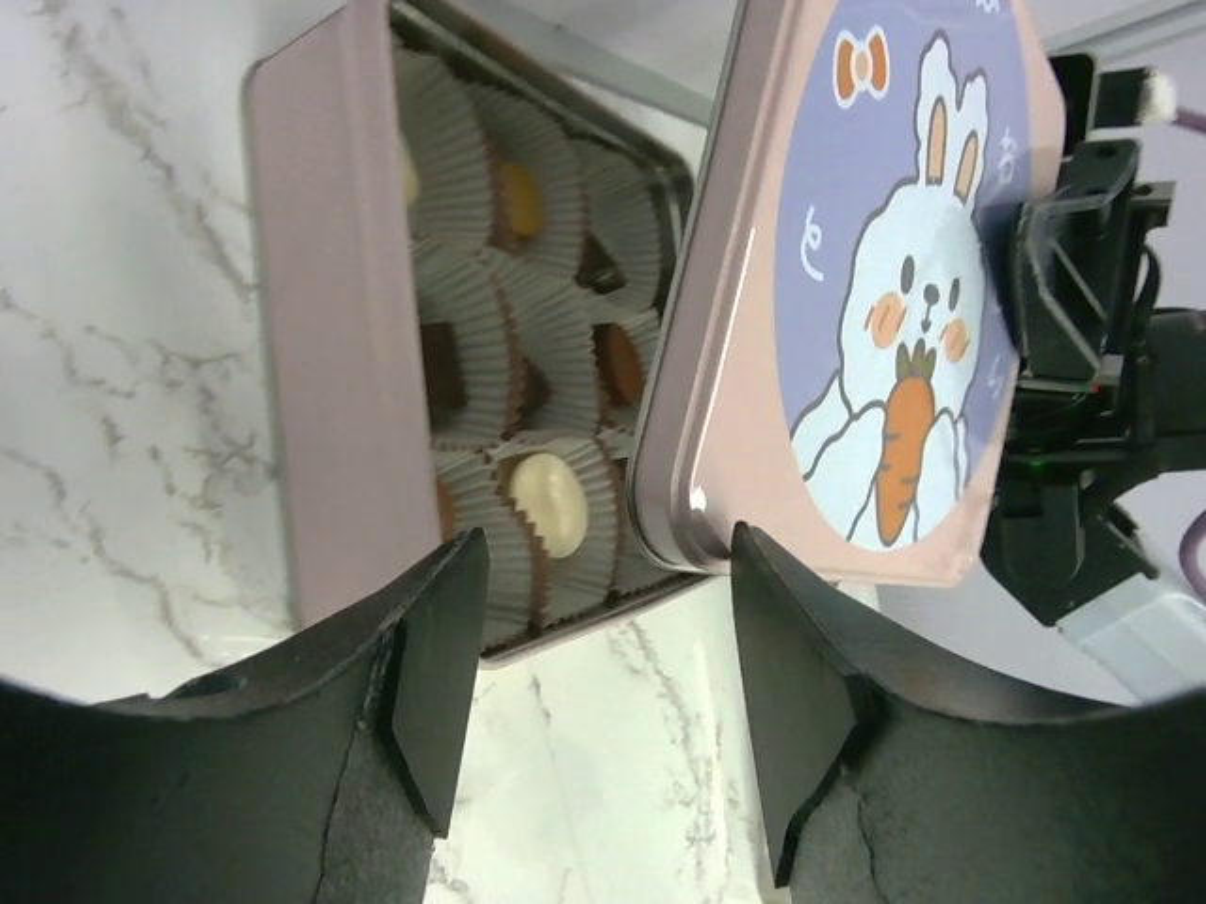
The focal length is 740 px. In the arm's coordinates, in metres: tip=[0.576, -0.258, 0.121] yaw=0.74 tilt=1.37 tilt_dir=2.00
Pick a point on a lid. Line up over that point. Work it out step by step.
Lid: pixel (839, 362)
Spot straight below the gripper: (605, 547)
Error right in the image ≈ 0.038 m
Error up in the image ≈ 0.044 m
Image right, in the arm's axes = (cos(yaw), sin(yaw)) = (cos(0.74), sin(0.74)) = (0.738, 0.674)
Image up, in the arm's axes = (-sin(yaw), cos(yaw)) = (-0.674, 0.738)
Move = error right × image right + error up × image up = 0.038 × (0.738, 0.674) + 0.044 × (-0.674, 0.738) = (-0.002, 0.058) m
New position = tip + move = (0.576, -0.258) + (-0.002, 0.058) = (0.574, -0.200) m
Length of the move = √((-0.002)² + 0.058²) = 0.058 m
Lined up before moving (within 0.02 m)? 0.058 ≥ 0.02, so no
